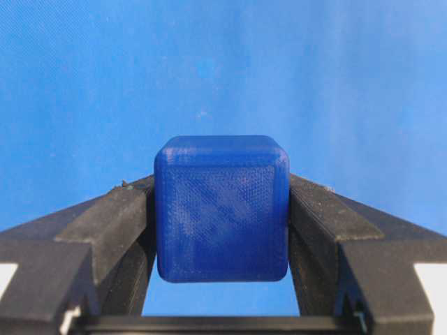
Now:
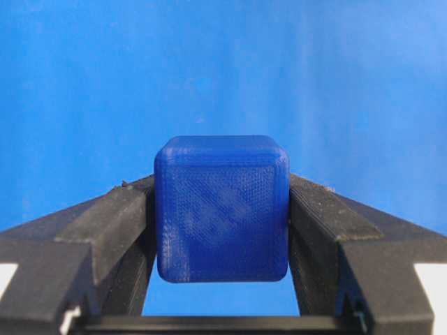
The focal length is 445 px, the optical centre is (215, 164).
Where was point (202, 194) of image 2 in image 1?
moved
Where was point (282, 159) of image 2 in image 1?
moved
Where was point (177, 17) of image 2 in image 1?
out of view
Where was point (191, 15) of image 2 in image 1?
out of view
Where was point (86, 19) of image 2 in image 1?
out of view
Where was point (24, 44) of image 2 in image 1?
out of view
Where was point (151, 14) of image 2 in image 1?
out of view
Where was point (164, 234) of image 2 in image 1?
moved
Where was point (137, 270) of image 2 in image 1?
on the gripper
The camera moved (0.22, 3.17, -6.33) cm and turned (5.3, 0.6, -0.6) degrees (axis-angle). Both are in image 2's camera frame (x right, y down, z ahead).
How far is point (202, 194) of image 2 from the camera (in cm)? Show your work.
Match in image 1: it moved, so can't triangulate
Depth ≈ 12.7 cm
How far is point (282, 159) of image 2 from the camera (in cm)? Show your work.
Match in image 1: it moved, so can't triangulate
Depth ≈ 12.7 cm
